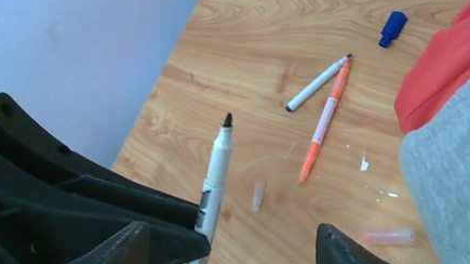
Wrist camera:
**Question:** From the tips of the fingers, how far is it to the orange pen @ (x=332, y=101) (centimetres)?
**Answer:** The fingertips are 30.1 centimetres from the orange pen @ (x=332, y=101).

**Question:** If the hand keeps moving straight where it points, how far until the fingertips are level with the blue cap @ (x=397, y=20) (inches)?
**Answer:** Looks like 11.1 inches.

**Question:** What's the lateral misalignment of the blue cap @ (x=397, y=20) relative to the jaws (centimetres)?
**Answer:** About 15.8 centimetres right, I think.

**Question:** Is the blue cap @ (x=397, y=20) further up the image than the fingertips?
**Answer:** Yes.

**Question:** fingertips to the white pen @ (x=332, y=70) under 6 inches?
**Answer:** No

